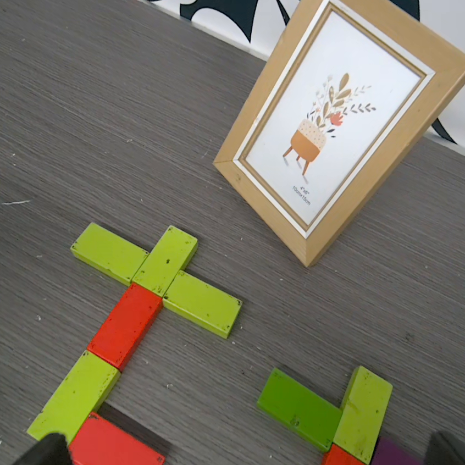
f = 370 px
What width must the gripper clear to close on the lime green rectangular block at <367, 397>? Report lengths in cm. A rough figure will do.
About 3 centimetres, judging by the image.
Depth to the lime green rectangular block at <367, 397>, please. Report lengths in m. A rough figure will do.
Roughly 0.28 metres from the viewpoint.
